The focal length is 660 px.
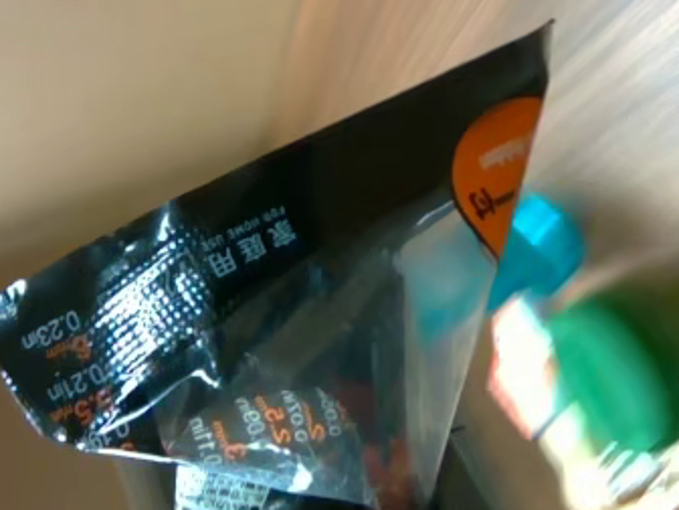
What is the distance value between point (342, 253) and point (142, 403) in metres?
0.030

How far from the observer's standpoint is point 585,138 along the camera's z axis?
1.051ft

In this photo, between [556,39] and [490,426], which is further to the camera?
[490,426]

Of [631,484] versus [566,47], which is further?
[631,484]

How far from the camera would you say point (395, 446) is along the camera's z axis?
0.253ft

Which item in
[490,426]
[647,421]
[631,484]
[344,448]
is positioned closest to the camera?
[344,448]

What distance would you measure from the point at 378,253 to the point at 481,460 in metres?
0.549

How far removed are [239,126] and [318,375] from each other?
0.791 m

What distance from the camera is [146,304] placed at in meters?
0.081

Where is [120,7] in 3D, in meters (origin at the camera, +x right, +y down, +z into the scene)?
(-0.180, -0.205, 0.546)

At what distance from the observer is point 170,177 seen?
908 mm

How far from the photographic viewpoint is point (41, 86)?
614 millimetres

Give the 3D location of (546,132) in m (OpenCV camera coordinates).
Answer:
(0.113, -0.067, 0.346)

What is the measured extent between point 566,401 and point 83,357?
22.8 cm

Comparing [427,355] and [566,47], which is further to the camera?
[566,47]

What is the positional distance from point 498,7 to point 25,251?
70.4 centimetres

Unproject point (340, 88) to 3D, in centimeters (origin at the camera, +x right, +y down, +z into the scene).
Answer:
(0.2, -15.3, 59.4)

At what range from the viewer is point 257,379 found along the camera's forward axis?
8.1 centimetres

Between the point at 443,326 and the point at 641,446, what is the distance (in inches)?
7.43

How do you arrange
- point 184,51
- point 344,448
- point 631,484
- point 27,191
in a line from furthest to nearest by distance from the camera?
point 27,191 → point 184,51 → point 631,484 → point 344,448

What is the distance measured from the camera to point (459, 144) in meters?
0.078

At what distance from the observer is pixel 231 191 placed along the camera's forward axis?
0.080 metres

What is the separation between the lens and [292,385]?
3.16 inches
